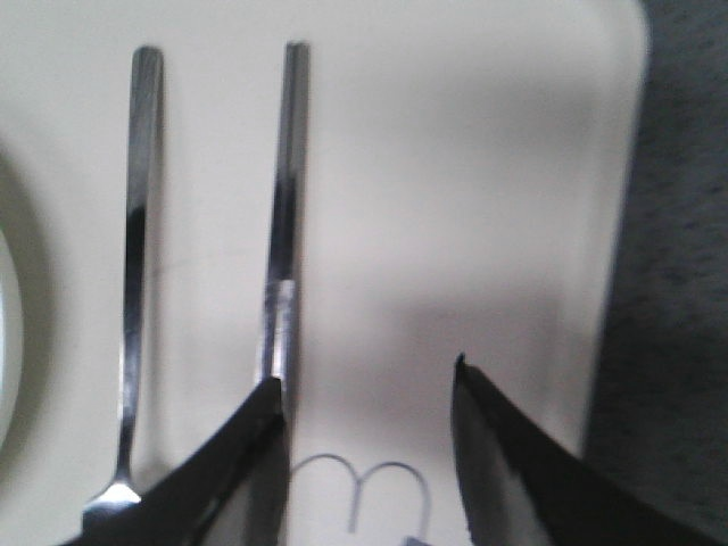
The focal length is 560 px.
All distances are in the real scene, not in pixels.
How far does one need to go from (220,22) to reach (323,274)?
9.0cm

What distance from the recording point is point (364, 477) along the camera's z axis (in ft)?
0.580

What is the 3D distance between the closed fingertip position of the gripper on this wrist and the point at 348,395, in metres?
0.063

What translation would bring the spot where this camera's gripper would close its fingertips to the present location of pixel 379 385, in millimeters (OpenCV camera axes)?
(3, 8, 61)

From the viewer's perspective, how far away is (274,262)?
18.0cm

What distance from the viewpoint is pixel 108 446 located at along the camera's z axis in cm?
18.6

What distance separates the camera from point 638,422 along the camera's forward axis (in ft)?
0.559

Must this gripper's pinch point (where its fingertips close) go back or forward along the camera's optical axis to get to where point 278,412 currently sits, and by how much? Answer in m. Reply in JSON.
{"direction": "back", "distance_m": 0.020}

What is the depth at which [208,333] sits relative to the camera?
0.184 metres

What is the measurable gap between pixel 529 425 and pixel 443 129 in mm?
112

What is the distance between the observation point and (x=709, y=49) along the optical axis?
0.172 m

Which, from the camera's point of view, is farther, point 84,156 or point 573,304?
point 84,156

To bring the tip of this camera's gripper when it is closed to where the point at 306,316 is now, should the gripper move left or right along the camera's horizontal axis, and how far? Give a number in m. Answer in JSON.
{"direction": "left", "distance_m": 0.020}

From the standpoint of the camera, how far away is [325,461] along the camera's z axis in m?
0.178

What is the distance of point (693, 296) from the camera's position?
0.170m

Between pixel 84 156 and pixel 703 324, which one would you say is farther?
pixel 84 156

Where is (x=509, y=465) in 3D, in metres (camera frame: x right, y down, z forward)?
(0.021, 0.028, 0.078)

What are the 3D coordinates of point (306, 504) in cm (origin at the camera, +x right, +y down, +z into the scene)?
(-1.7, 7.7, 17.8)

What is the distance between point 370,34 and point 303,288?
0.277 feet

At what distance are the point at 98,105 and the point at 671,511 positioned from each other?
0.729ft

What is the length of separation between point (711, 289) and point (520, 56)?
91mm

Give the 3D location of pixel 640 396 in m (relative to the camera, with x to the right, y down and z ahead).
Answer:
(0.085, 0.041, 0.171)

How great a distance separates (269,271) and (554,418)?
3.89 inches

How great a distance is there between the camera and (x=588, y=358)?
6.64 inches
